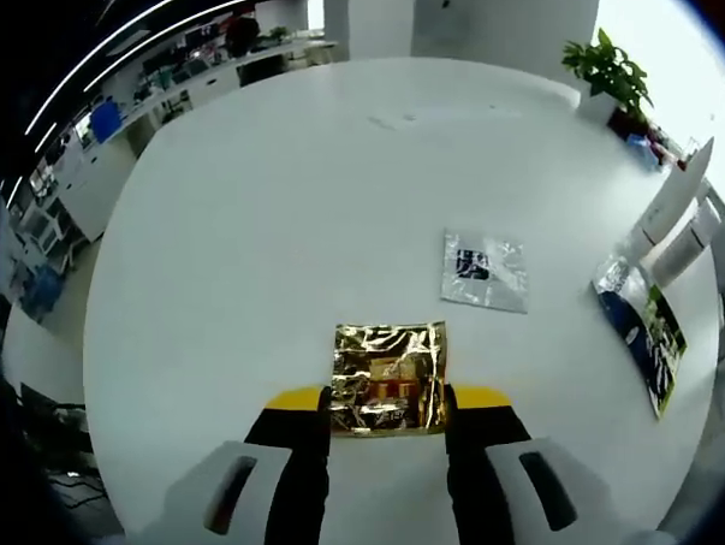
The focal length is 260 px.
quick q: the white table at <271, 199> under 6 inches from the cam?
no
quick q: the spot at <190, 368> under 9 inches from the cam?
yes
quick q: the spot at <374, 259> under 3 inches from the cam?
no
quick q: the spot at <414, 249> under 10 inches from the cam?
yes
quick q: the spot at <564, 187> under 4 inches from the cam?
no
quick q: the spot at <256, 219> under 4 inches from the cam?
no
